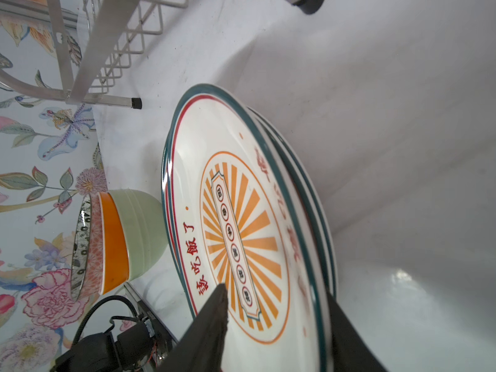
Q: Left or right: which lateral move takes the gripper toward the dish rack seen at column 116, row 18?
A: left
Q: which direction does the dish rack seen at column 116, row 18 need to be dragged to reach the plate seen at column 236, row 221, right or left?
A: right
Q: Is the dish rack seen at column 116, row 18 down or up from the plate seen at column 236, row 221, going by the image?
A: up
Q: hey, quick one: if someone slid the dish rack seen at column 116, row 18 over to the plate seen at column 236, row 221, would it be getting closer to the camera or farther from it?
A: farther
